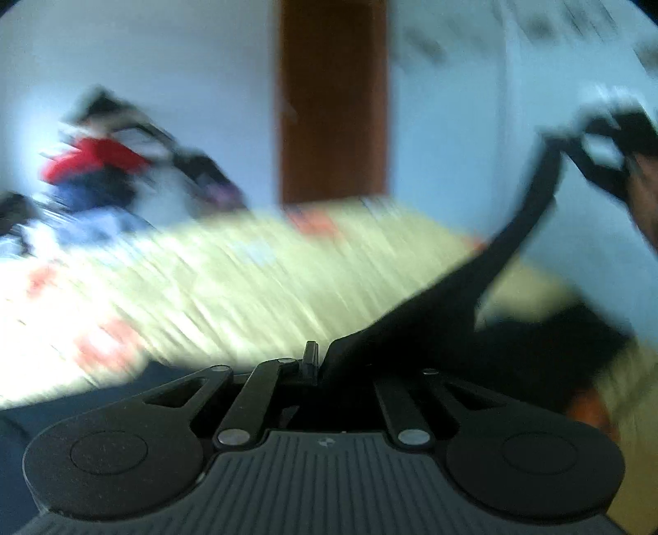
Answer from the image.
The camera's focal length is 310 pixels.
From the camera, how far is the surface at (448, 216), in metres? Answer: 1.05m
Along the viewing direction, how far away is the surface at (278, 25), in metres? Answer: 1.75m
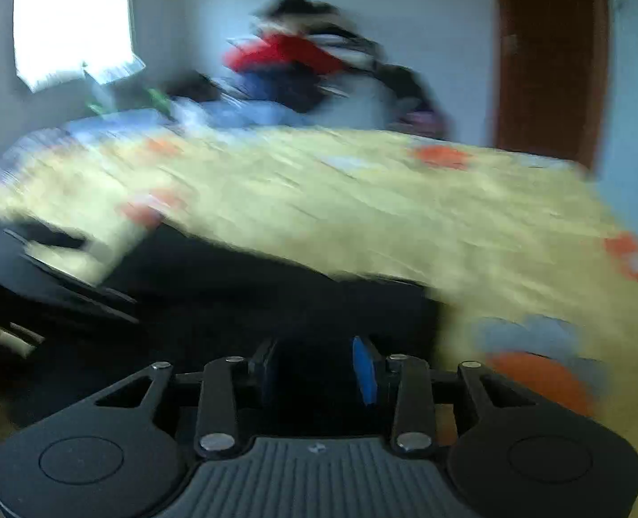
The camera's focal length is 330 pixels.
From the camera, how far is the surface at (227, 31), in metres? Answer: 2.20m
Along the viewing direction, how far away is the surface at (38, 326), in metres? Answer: 0.12m
